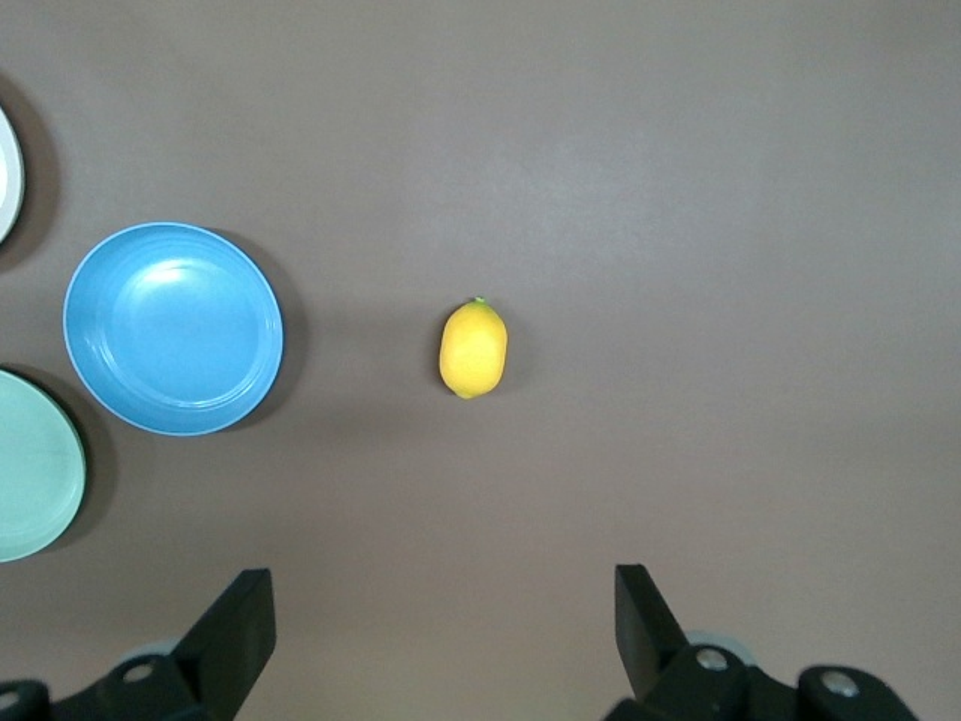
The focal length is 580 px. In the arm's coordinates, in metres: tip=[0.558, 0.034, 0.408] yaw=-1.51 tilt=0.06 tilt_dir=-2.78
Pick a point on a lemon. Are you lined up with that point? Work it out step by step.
Lemon: at (473, 347)
Going straight down, the gripper lands at: (460, 362)
Gap right in the image ~ 0.012 m
Gap up in the image ~ 0.013 m
Image right, in the arm's axes = (cos(yaw), sin(yaw)) = (cos(-1.51), sin(-1.51)) = (0.061, -0.998)
Image up, in the arm's axes = (-sin(yaw), cos(yaw)) = (0.998, 0.061)
Move = gap right * image right + gap up * image up = 0.012 * (0.061, -0.998) + 0.013 * (0.998, 0.061) = (0.014, -0.011) m
New position = tip + move = (0.558, 0.034) + (0.014, -0.011) = (0.572, 0.023) m
Distance to move = sqrt(0.014**2 + (-0.011)**2) = 0.018 m
Lined up (within 0.02 m)? 0.018 < 0.02, so yes
